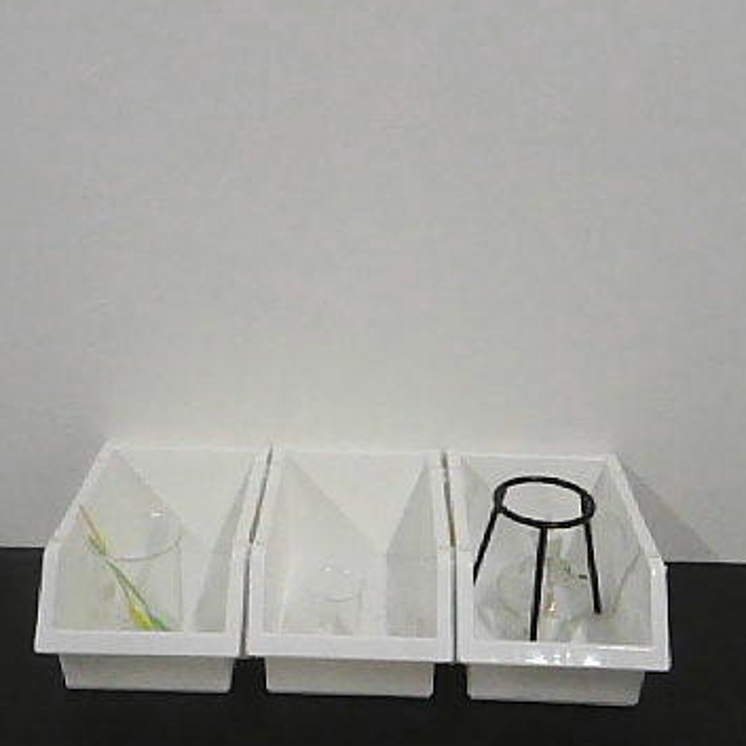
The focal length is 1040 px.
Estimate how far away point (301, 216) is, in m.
0.87
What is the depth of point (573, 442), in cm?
93.9
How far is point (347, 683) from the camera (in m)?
0.80
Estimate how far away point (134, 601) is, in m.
0.87
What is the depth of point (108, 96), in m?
0.84
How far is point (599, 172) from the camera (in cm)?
84.9
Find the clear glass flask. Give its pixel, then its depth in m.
(561, 613), 0.890 m
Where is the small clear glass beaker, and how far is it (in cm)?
(334, 592), 92.6 cm
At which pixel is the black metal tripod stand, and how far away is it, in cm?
(588, 499), 93.9 cm
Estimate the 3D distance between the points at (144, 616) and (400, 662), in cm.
23.2
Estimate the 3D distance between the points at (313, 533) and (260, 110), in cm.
38.4
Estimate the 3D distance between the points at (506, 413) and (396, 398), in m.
0.10
